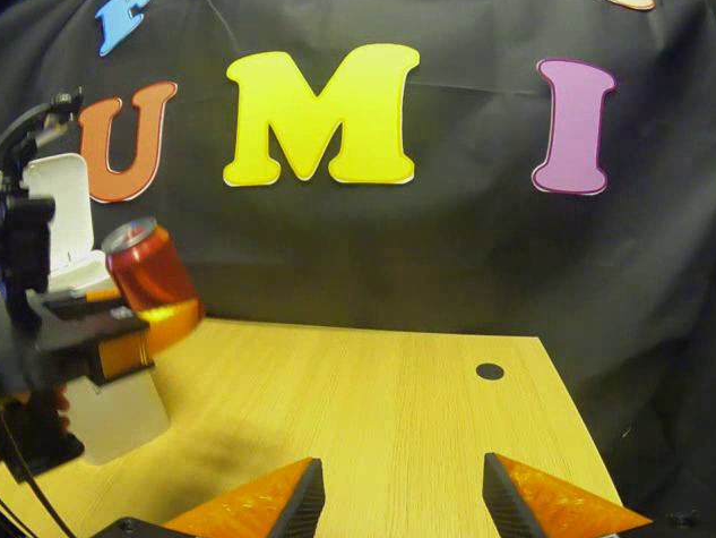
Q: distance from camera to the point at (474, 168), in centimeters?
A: 58.2 cm, roughly.
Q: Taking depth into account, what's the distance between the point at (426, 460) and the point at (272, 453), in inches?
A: Just about 8.5 in.
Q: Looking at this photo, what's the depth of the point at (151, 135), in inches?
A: 25.2 in.
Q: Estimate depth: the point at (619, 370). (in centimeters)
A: Maybe 65.2 cm.
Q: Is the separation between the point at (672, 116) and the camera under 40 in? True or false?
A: true
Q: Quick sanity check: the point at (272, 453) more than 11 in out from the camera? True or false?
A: true
